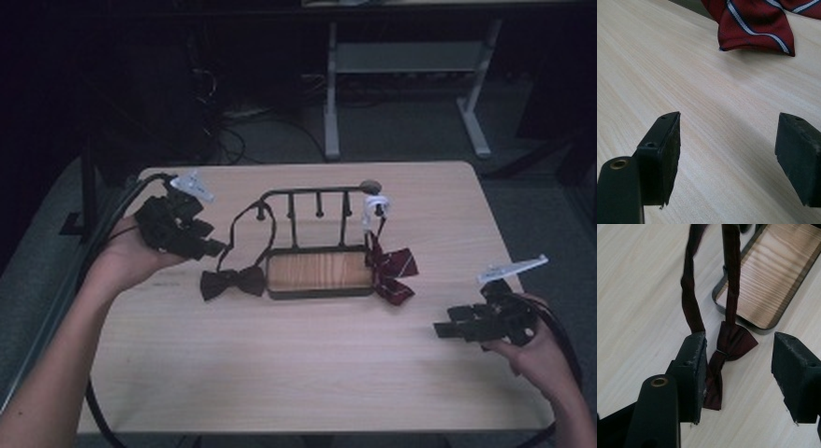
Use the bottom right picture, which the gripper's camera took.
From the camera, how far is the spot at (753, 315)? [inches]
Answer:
11.2 inches
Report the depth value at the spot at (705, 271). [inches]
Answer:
12.8 inches
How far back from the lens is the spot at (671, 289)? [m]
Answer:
0.326 metres
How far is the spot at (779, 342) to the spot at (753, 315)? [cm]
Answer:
19.7 centimetres
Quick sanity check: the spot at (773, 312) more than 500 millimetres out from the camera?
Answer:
nope
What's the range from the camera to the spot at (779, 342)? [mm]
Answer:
93 millimetres
